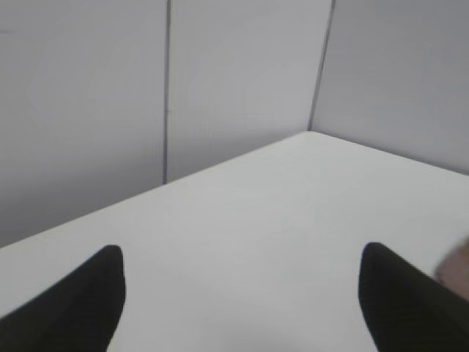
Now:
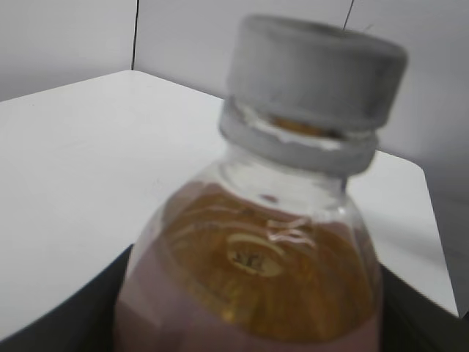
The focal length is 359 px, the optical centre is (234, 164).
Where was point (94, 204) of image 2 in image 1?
[309, 243]
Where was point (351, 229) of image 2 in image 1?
out of view
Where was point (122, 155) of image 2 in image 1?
[319, 205]
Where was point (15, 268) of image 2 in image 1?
[271, 282]
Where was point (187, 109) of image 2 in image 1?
[363, 165]
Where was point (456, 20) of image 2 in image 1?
out of view
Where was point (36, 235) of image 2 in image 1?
[277, 261]
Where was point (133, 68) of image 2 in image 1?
[310, 129]
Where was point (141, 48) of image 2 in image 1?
[317, 113]
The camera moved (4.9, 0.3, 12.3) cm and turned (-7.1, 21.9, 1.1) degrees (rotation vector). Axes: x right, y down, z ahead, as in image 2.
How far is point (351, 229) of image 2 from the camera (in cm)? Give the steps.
In image 1: out of view, so can't triangulate
Depth by eye ≈ 38.6 cm
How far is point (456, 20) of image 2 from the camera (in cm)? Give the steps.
In image 1: out of view, so can't triangulate
Depth by eye ≈ 51.2 cm
